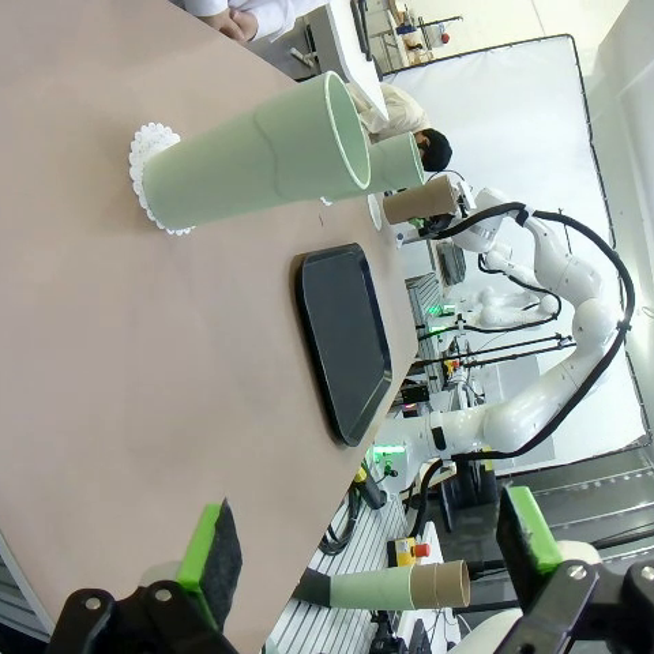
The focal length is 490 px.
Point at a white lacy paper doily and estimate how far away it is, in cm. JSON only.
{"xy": [154, 136], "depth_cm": 35.3}
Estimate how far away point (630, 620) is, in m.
0.08
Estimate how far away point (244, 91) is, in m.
0.55
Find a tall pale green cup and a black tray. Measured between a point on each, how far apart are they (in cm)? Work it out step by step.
Tall pale green cup: pixel (296, 149), depth ≈ 28.8 cm
Black tray: pixel (345, 334), depth ≈ 76.8 cm
Gap across the image ≈ 11.2 cm
Depth gap = 76.8 - 28.8 = 48.0 cm
Straight-line distance = sqrt(gap across the image^2 + depth gap^2) = sqrt(11.2^2 + 48.0^2) = 49.3 cm
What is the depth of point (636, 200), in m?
3.74
